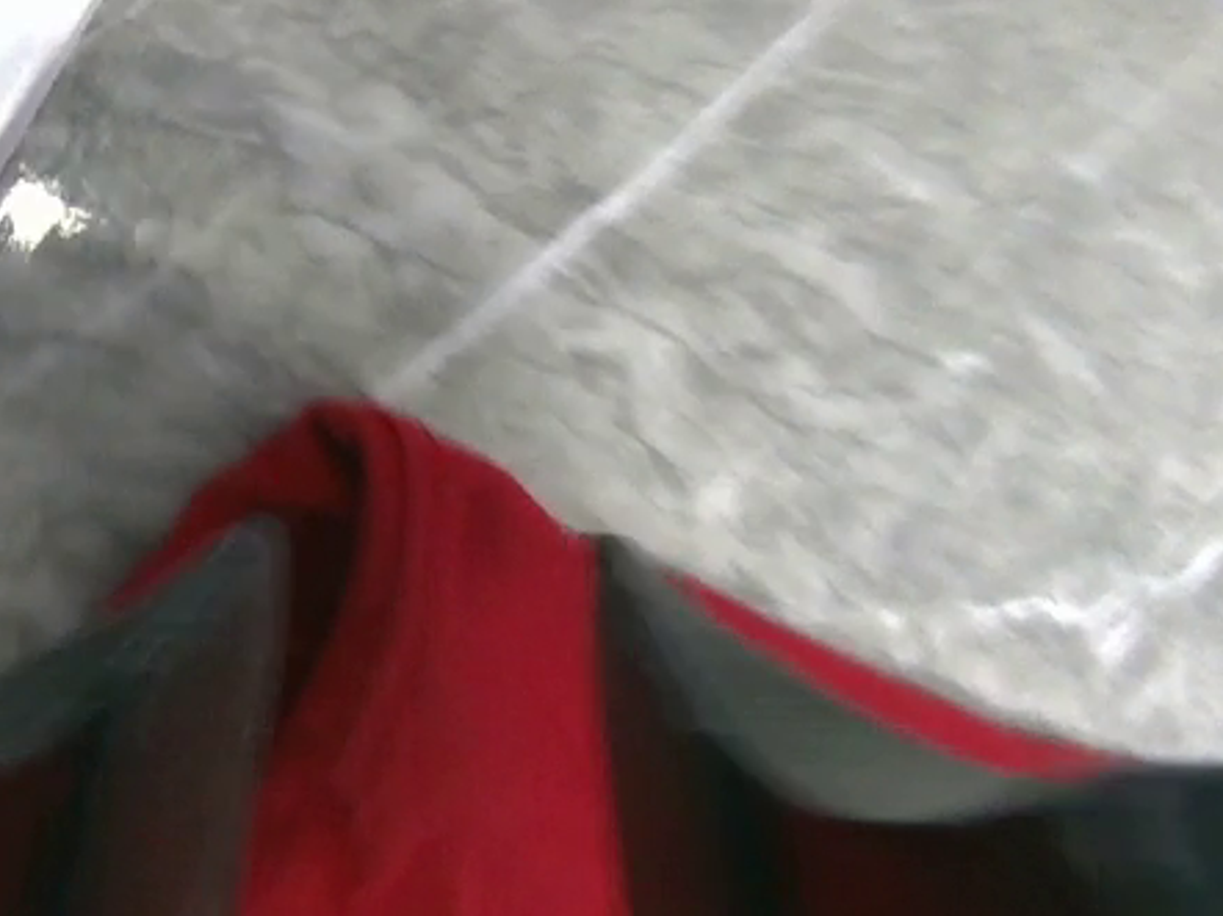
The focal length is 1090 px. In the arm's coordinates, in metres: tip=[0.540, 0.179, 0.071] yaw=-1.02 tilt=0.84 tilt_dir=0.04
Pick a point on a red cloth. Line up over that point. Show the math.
Red cloth: at (433, 909)
Spot straight below the gripper: (342, 500)
Error right in the picture ≈ 0.022 m
Error up in the picture ≈ -0.089 m
Picture right, in the arm's axes = (cos(yaw), sin(yaw)) = (cos(-1.02), sin(-1.02)) = (0.523, -0.852)
Picture up, in the arm's axes = (-sin(yaw), cos(yaw)) = (0.852, 0.523)
Move = error right · picture right + error up · picture up = 0.022 · (0.523, -0.852) + (-0.089) · (0.852, 0.523) = (-0.064, -0.065) m
Goal = tip + move = (0.540, 0.179) + (-0.064, -0.065) = (0.476, 0.114) m
Length of the move = √((-0.064)² + (-0.065)²) = 0.091 m
Lined up to begin with (within 0.02 m)? 0.091 ≥ 0.02, so no
